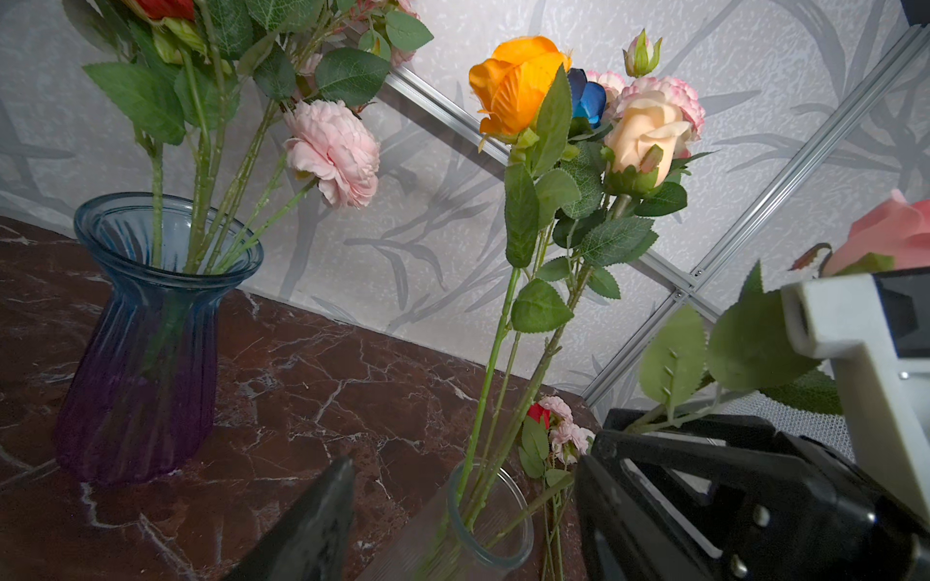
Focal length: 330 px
If this photo were cut into a left photo and a right photo, which one, right or left, would the blue vase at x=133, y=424 mostly be missing from?
A: left B: right
B

For an arm entering from the right edge of the camera's view, which of the blue vase or the pink flower at x=331, y=148 is first in line?
A: the blue vase B: the pink flower
B

